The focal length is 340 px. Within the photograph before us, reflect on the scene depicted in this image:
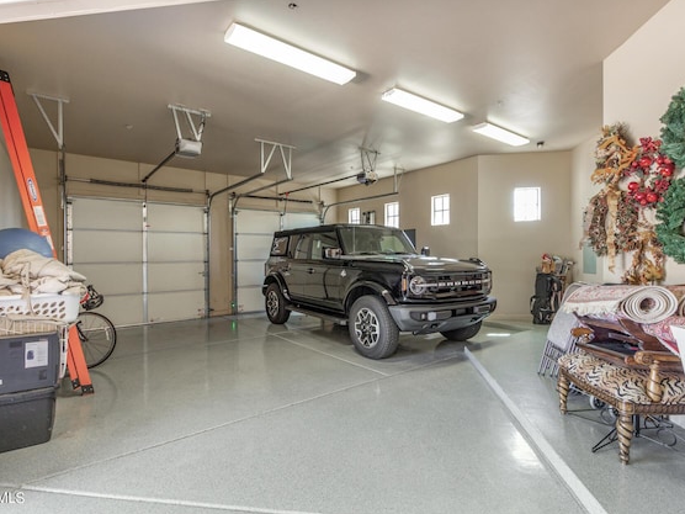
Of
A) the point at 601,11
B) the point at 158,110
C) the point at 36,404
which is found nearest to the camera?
the point at 36,404

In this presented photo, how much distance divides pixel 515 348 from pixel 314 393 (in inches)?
118

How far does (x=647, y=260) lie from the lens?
2.80 m

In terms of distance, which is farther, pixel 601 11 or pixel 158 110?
pixel 158 110

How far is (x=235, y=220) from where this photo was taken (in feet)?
26.9

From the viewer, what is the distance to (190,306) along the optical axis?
752cm

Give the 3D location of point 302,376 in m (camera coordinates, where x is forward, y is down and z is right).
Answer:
(3.66, 1.30, -0.44)

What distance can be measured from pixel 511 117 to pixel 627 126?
2079 mm

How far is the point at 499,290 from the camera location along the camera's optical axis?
692cm

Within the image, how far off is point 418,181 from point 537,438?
260 inches

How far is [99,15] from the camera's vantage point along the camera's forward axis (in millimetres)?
2601

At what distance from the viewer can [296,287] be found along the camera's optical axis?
5850 mm

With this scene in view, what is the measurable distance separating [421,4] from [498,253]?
534 centimetres

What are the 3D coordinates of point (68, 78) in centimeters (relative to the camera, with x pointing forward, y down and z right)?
(352, -189, -291)

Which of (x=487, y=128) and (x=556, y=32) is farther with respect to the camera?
(x=487, y=128)

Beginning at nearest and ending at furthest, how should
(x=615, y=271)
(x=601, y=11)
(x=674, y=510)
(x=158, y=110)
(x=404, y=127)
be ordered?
1. (x=674, y=510)
2. (x=601, y=11)
3. (x=615, y=271)
4. (x=158, y=110)
5. (x=404, y=127)

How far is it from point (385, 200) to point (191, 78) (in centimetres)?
623

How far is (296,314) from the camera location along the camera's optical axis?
302 inches

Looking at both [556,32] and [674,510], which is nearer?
[674,510]

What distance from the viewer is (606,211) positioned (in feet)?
10.5

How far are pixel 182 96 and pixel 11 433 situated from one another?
362 cm

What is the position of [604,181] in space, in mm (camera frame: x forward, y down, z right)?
(3212, -690, 2407)

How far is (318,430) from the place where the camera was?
2.49 metres
